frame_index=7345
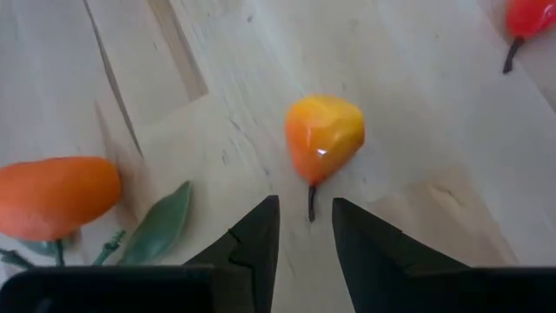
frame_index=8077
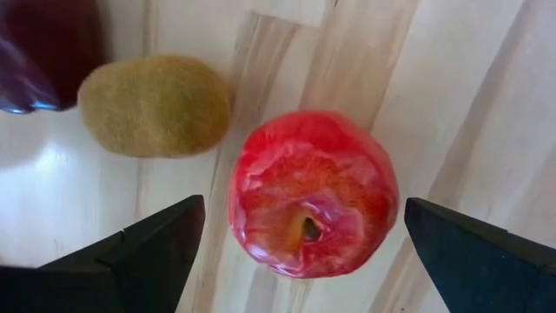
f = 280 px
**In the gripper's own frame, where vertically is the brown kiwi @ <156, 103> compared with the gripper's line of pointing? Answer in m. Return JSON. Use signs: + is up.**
{"up_m": 0.036}

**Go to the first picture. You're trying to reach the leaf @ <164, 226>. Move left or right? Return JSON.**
{"answer": "left"}

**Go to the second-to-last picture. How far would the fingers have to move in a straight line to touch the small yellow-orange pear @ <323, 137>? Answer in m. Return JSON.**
{"answer_m": 0.029}

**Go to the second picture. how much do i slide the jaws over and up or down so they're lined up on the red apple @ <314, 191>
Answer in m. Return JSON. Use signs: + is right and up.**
{"right_m": 0.002, "up_m": 0.008}

